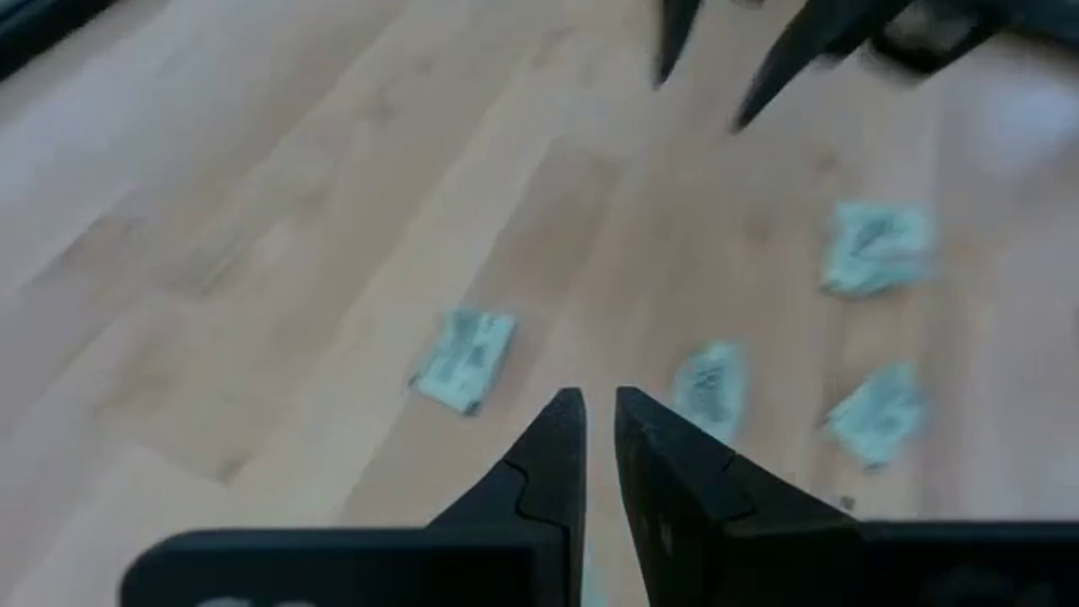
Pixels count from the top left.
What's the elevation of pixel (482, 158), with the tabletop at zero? ~0.0 cm
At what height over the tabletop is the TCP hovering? ~14.1 cm
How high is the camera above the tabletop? ~24.5 cm
